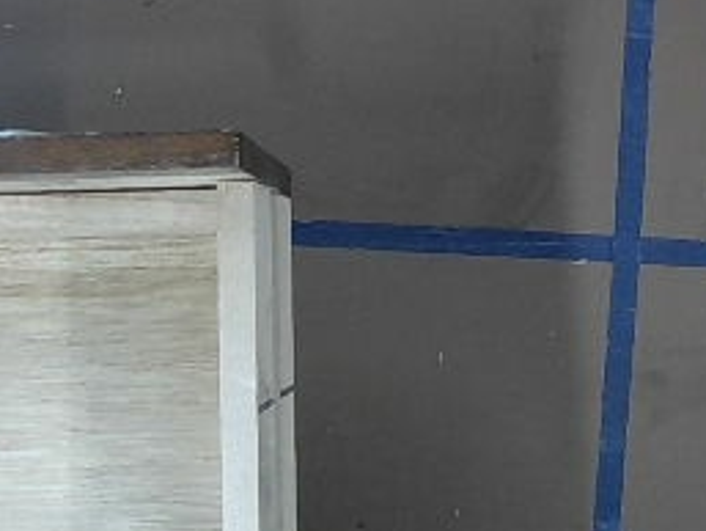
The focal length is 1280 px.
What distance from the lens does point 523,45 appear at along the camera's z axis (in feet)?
1.49

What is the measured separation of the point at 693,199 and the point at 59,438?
23.5cm

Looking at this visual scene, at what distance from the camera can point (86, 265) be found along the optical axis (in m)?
0.36

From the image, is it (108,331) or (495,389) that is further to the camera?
(495,389)

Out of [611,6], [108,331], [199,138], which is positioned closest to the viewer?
[199,138]

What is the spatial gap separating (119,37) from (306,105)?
7.2 cm

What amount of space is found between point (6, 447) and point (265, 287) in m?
0.10

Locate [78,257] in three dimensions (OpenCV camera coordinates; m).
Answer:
(-0.077, -0.002, 0.364)

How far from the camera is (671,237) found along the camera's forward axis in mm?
455

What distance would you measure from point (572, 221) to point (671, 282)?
42 millimetres

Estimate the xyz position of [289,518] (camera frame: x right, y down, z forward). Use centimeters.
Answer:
(-1.7, 7.0, 35.5)

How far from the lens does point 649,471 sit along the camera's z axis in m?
0.47

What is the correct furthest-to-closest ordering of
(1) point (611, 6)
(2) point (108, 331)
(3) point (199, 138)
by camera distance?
(1) point (611, 6) → (2) point (108, 331) → (3) point (199, 138)

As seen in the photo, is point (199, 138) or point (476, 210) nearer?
point (199, 138)

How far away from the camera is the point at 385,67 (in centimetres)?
46.0

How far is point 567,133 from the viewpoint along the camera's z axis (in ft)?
1.50

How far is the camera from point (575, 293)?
46.1cm

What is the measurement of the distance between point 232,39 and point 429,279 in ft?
0.37

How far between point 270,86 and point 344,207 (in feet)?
0.17

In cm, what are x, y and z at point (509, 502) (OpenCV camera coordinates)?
(5.8, 8.8, 47.1)

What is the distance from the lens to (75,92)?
47.3 centimetres

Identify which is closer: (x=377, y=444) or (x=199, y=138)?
(x=199, y=138)

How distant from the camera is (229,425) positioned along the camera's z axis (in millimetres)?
312
